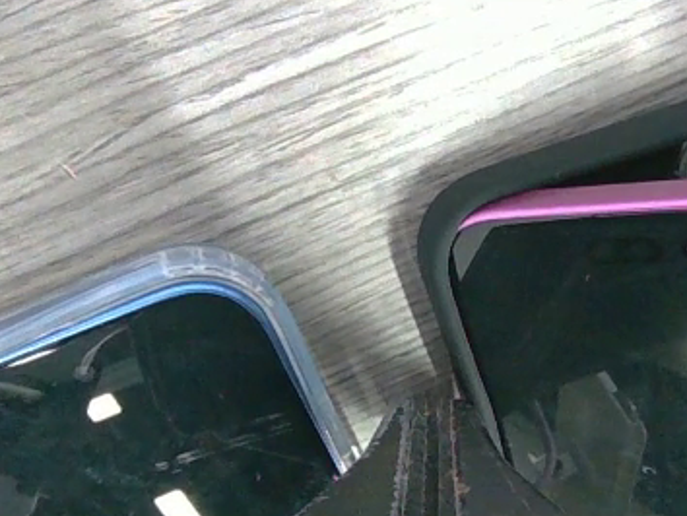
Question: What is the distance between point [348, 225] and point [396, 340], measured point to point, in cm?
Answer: Roughly 2.5cm in a straight line.

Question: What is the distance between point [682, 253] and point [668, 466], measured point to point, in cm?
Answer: Roughly 4.3cm in a straight line.

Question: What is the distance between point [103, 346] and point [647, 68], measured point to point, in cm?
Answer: Roughly 10.0cm in a straight line.

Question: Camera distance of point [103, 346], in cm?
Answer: I'd estimate 11.9cm.

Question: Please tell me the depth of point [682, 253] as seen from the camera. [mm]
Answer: I'd estimate 106mm.

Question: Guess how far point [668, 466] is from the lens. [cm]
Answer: Approximately 12.5cm.

